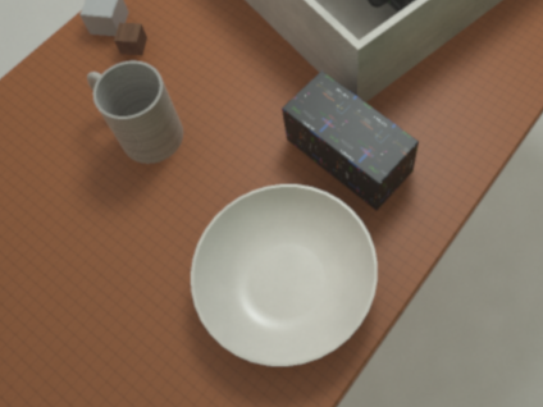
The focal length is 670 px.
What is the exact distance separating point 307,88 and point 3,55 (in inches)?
59.57

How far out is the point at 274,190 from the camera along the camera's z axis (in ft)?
2.356

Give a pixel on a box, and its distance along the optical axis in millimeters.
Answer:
(350, 140), 694 millimeters

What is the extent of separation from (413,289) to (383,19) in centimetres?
35.4

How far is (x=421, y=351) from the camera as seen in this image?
4.991 ft

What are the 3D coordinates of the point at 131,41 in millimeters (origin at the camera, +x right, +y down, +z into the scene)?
(-172, -200, 828)

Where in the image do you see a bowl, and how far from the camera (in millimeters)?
[283, 275], 716 millimeters

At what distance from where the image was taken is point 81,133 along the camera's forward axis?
32.11 inches

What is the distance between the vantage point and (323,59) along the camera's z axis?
0.779 meters

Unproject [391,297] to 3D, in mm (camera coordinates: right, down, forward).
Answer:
(125, 97, 699)

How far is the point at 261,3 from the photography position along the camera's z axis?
0.830m

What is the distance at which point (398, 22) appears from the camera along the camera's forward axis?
0.695m

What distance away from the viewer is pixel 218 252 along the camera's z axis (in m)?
0.716

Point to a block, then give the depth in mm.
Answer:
(104, 12), 835 mm

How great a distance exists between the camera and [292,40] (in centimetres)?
82.3
